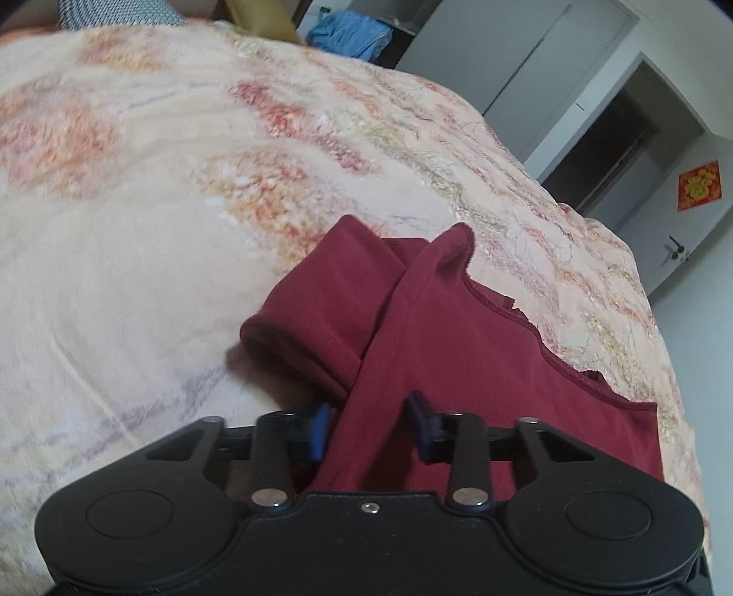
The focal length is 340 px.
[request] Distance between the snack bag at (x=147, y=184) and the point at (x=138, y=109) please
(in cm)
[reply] I can't see the snack bag here.
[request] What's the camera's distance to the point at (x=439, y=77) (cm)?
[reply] About 217.2 cm from the camera.
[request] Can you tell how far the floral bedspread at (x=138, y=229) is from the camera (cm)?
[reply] Depth: 15.5 cm.
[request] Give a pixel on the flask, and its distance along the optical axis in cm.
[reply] I'd need a view that shows the flask, and this one doesn't.
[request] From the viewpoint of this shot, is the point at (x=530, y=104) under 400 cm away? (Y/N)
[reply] Y
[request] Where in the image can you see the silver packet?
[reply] I'd need a view that shows the silver packet, and this one doesn't.
